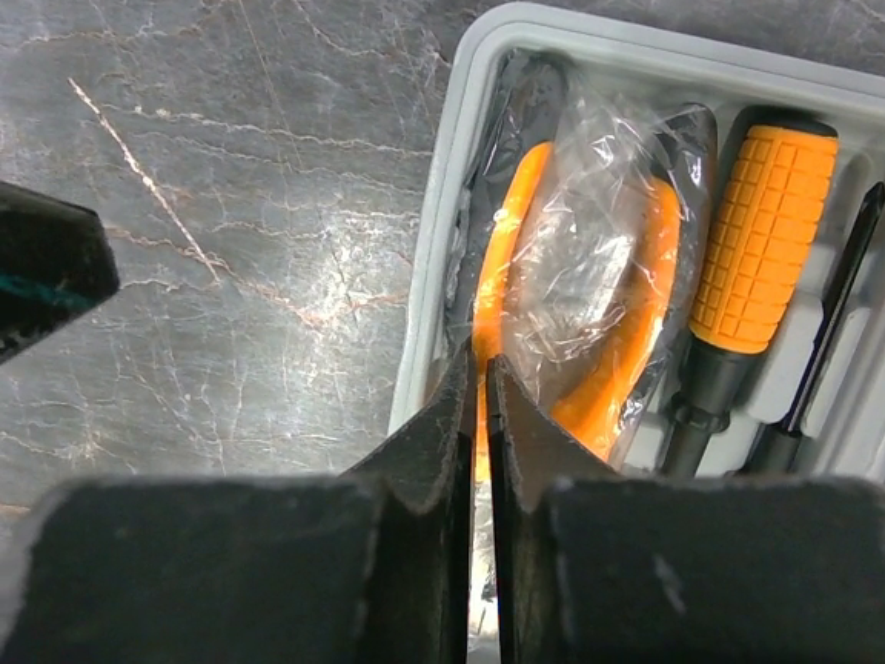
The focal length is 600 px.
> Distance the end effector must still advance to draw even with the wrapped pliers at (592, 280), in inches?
Approximately 0.6 inches.
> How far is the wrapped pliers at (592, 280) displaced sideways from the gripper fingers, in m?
My estimate is 0.027 metres right.
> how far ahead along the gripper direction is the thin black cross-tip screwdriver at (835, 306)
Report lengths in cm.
Around 0.9 centimetres forward.
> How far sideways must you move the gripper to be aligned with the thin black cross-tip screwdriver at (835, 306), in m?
It comes to 0.087 metres right.
